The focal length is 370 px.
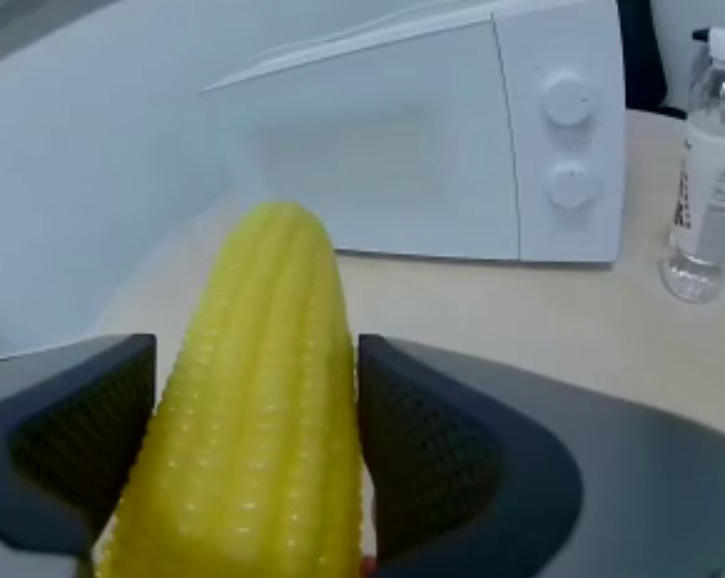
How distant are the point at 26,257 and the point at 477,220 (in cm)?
167.4

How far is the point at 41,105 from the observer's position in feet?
2.841

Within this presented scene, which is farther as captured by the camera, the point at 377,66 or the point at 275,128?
the point at 275,128

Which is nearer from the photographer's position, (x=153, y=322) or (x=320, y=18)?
(x=153, y=322)

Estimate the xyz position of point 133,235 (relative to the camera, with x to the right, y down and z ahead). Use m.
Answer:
(-0.861, -0.162, 1.253)

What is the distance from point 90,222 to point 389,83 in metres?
1.360

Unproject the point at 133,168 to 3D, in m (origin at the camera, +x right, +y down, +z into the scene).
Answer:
(-0.798, -0.389, 1.102)

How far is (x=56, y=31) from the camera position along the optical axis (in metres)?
0.740

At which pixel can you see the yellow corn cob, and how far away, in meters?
[235, 457], 0.071 meters

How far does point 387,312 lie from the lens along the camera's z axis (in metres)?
0.421

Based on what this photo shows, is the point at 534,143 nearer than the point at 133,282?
Yes

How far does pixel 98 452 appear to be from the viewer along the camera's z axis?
0.224 ft

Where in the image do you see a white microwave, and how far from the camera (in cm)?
(459,133), 32.4 cm

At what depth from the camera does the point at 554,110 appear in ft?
0.901

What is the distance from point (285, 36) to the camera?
39.27 inches

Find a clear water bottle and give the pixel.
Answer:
[713,158]

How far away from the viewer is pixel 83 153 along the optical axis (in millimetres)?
1013

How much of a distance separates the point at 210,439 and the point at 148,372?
0.108 feet

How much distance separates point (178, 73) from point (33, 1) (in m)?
0.589

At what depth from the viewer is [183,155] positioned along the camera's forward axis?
3.710 ft
